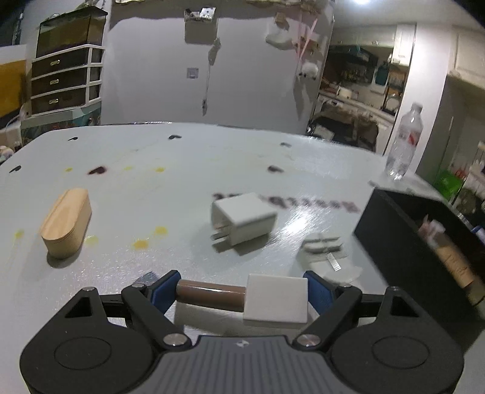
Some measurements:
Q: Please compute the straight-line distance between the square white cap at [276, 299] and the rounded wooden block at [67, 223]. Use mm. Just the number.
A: 186
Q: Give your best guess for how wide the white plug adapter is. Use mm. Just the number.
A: 62
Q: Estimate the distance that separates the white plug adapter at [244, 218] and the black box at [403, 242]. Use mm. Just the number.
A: 159
